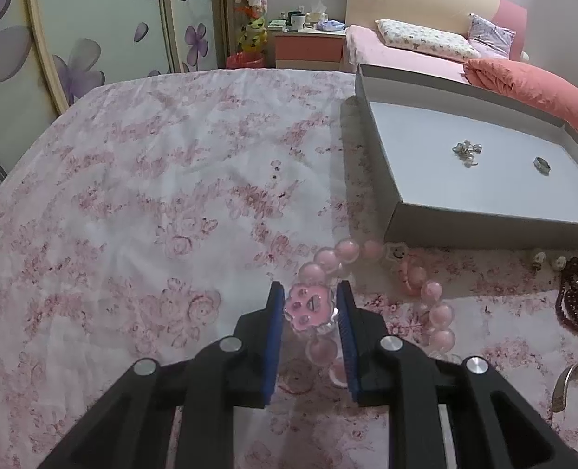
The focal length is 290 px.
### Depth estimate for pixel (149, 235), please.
About 16.1 cm

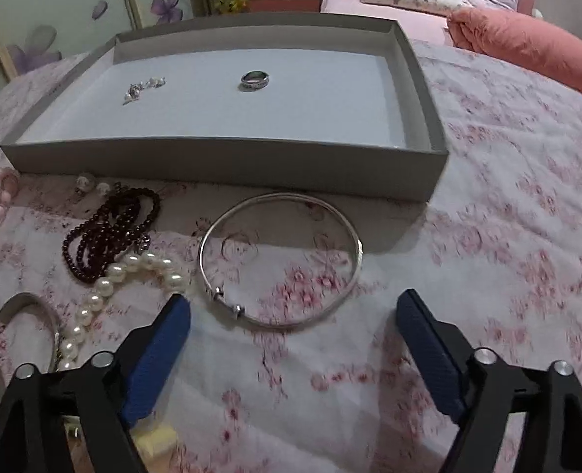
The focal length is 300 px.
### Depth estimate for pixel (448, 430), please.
About 8.8 cm

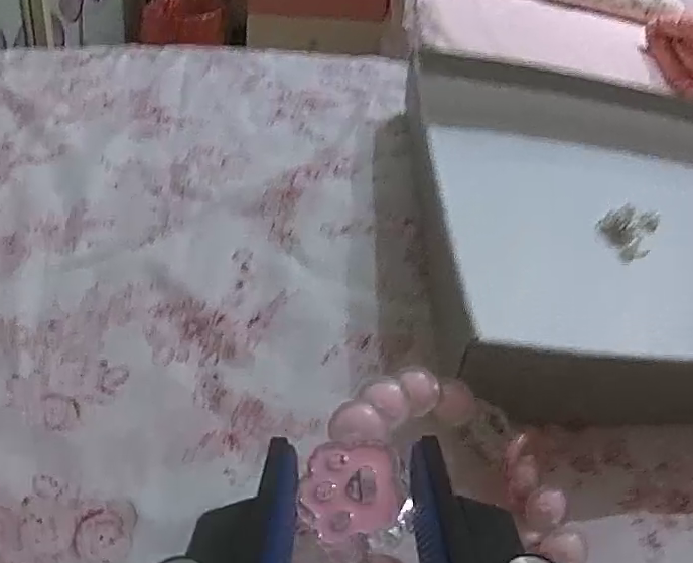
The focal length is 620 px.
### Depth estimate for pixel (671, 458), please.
About 17.3 cm

